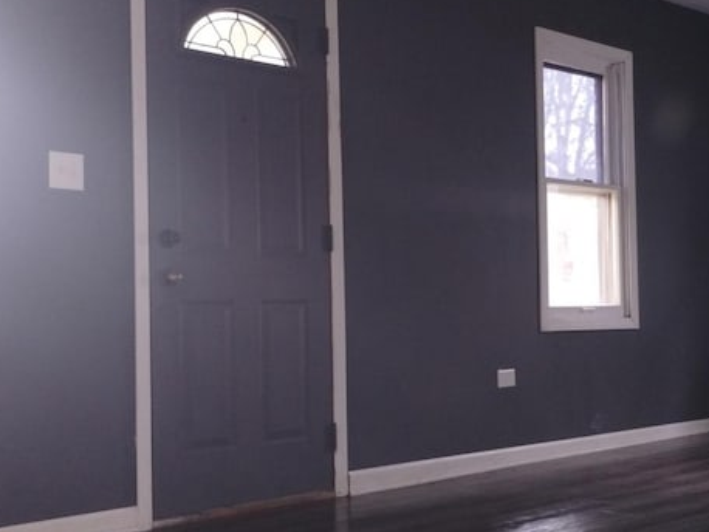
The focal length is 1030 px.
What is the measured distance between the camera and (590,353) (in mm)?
5959

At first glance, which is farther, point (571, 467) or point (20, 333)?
point (571, 467)

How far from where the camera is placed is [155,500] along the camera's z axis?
3.98 meters

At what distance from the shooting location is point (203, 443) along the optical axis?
4.14 metres

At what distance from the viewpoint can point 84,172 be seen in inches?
152

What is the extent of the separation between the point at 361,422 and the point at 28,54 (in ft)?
7.10

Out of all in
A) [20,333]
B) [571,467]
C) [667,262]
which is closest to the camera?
[20,333]

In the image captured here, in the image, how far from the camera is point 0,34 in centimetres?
367

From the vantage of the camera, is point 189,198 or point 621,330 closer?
point 189,198

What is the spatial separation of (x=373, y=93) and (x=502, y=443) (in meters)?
1.95

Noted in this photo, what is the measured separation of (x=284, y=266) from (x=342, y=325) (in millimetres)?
421

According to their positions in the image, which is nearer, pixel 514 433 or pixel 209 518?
pixel 209 518

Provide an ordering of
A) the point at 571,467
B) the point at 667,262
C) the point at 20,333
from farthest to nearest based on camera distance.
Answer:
the point at 667,262, the point at 571,467, the point at 20,333

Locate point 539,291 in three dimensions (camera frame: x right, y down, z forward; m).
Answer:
(1.02, 0.14, 5.69)

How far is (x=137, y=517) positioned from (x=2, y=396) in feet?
2.34

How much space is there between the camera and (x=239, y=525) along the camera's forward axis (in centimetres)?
402

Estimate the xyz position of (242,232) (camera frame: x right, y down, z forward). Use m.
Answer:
(-0.47, -0.14, 4.35)

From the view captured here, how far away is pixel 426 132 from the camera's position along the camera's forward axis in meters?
5.16

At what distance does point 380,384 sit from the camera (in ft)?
15.9

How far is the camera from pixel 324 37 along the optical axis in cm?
471

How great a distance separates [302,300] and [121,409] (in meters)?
0.99

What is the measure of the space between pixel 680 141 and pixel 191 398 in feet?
13.5

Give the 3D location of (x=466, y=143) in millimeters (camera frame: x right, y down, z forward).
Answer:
(584, -640, 5374)
